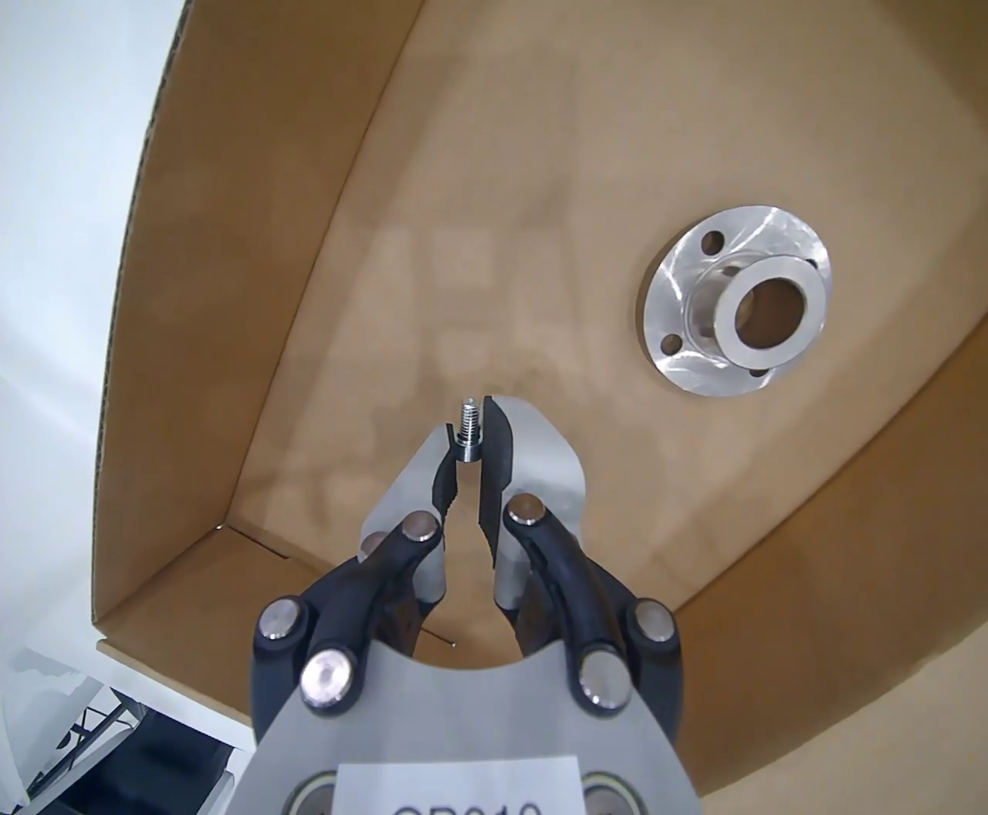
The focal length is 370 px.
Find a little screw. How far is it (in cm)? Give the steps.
Position in the image: (467, 421)
Edges: (468, 398), (468, 463)
Size in pixels = 463 - 398 = 65 px
Physical size ≈ 2.1 cm
Depth = focal length × physical size / size in pixels = 370 × 2.1 / 65 = 12.0 cm
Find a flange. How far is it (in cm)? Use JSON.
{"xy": [733, 309], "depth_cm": 9.4}
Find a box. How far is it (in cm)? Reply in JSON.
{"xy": [255, 326], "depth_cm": 10.8}
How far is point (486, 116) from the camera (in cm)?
9.9
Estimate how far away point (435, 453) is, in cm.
10.6
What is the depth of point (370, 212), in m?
0.112
